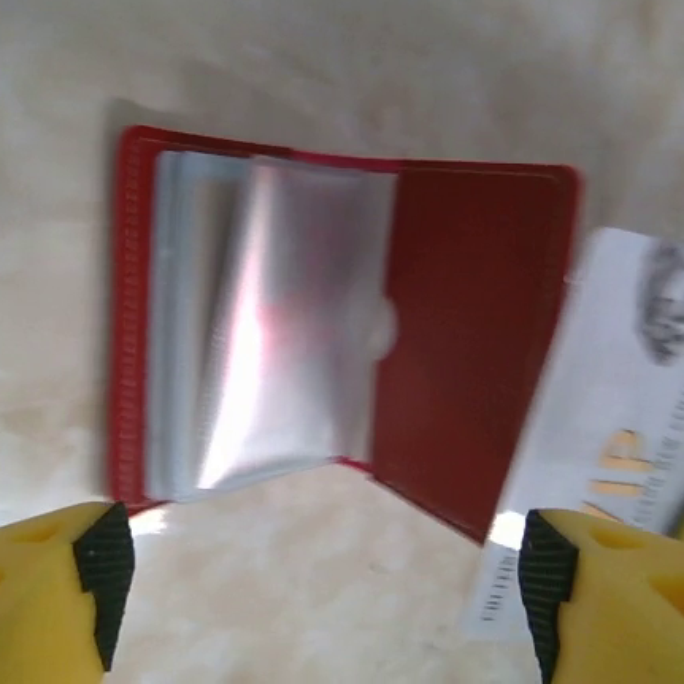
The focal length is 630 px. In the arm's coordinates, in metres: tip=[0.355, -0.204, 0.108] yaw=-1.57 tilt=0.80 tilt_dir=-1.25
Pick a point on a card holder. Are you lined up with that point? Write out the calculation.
Card holder: pixel (459, 319)
Going straight down, the gripper lands at: (69, 382)
Offset right in the image ≈ 0.105 m
Offset up in the image ≈ 0.007 m
Image right, in the arm's axes = (cos(yaw), sin(yaw)) = (cos(-1.57), sin(-1.57)) = (0.001, -1.000)
Image up, in the arm's axes = (-sin(yaw), cos(yaw)) = (1.000, 0.001)
Move = offset right × image right + offset up × image up = 0.105 × (0.001, -1.000) + 0.007 × (1.000, 0.001) = (0.007, -0.105) m
New position = tip + move = (0.355, -0.204) + (0.007, -0.105) = (0.362, -0.309) m
Length of the move = √(0.007² + (-0.105)²) = 0.105 m
Lined up (within 0.02 m)? 0.105 ≥ 0.02, so no
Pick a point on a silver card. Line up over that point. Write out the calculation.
Silver card: pixel (649, 399)
Going straight down, the gripper lands at: (69, 382)
Offset right in the image ≈ 0.066 m
Offset up in the image ≈ 0.010 m (measured in the arm's xy plane; from this camera angle, the point appears below the landing spot)
Image right, in the arm's axes = (cos(yaw), sin(yaw)) = (cos(-1.57), sin(-1.57)) = (0.001, -1.000)
Image up, in the arm's axes = (-sin(yaw), cos(yaw)) = (1.000, 0.001)
Move = offset right × image right + offset up × image up = 0.066 × (0.001, -1.000) + 0.010 × (1.000, 0.001) = (0.010, -0.066) m
New position = tip + move = (0.355, -0.204) + (0.010, -0.066) = (0.365, -0.270) m
Length of the move = √(0.010² + (-0.066)²) = 0.067 m
Lined up already (within 0.02 m)? 0.067 ≥ 0.02, so no
